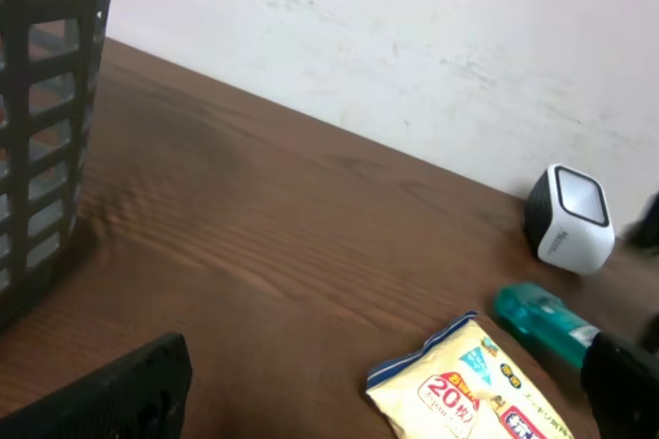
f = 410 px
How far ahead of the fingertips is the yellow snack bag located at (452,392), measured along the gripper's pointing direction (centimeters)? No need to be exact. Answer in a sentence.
In the gripper's forward direction, the gap from the tips to the yellow snack bag located at (452,392) measures 11 centimeters.
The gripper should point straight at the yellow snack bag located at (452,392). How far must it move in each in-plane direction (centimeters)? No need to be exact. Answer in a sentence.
Relative to where the gripper currently aims, the yellow snack bag located at (452,392) lies 5 centimeters right and 14 centimeters down.
